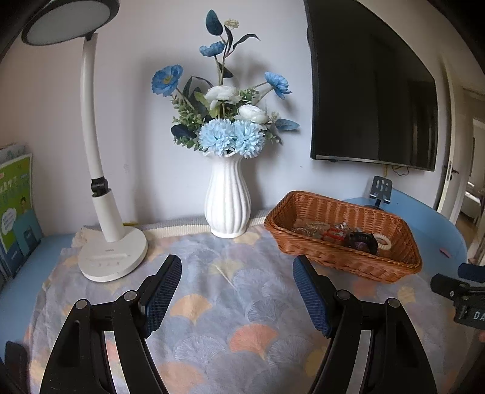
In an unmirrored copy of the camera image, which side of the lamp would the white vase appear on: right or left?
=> right
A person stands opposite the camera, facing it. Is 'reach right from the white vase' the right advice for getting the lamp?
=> yes
